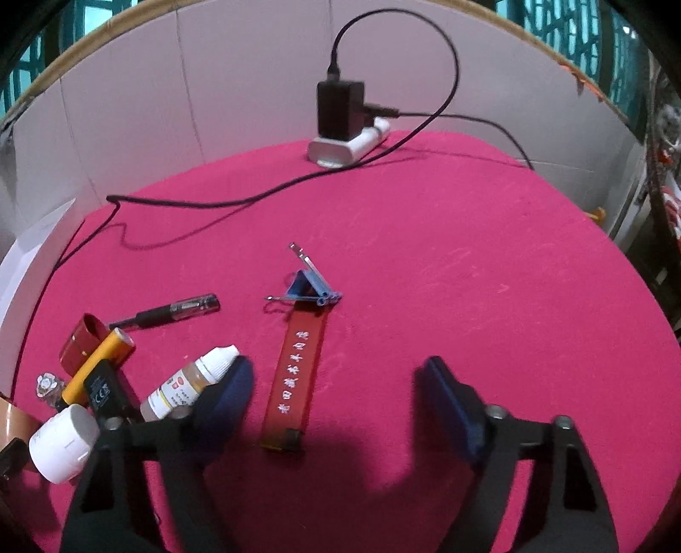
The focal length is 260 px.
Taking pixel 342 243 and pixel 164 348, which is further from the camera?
pixel 342 243

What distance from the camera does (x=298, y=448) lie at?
0.320 ft

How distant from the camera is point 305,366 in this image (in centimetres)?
11.7

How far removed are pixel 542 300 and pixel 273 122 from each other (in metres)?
0.368

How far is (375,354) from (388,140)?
12.35 inches

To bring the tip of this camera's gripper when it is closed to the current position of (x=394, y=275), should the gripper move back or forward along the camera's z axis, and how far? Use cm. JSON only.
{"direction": "forward", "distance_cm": 3.5}

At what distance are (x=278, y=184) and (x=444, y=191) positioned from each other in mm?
168

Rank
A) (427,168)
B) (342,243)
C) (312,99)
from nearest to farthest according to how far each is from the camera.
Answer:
(342,243) < (427,168) < (312,99)

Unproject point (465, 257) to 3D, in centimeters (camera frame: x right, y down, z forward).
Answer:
(9.3, -2.2, 17.4)

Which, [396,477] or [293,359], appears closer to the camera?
[396,477]

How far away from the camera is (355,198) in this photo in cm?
22.3

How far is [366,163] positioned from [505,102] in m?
0.384

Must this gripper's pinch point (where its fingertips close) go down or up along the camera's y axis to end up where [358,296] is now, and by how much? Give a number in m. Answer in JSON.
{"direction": "up", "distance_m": 0.031}

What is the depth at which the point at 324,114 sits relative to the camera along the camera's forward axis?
9.05 inches

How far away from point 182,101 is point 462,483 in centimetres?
44.8

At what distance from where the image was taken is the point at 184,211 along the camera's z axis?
0.230m

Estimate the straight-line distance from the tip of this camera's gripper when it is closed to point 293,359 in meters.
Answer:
0.024

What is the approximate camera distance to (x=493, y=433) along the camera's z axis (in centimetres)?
6.0

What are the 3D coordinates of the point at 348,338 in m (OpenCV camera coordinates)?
(0.006, 0.027, 0.138)

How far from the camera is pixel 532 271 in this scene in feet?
0.535

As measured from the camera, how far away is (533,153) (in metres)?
0.452

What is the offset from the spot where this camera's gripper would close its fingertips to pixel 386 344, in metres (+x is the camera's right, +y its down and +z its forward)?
(0.025, -0.006, 0.005)

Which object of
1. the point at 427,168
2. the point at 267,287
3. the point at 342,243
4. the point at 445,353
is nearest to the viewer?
the point at 445,353

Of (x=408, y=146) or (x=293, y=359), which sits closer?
(x=293, y=359)

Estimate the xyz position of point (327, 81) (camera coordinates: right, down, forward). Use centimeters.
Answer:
(-1.0, -20.6, 20.3)

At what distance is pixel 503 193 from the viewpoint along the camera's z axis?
234mm

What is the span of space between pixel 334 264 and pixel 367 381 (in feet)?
0.267
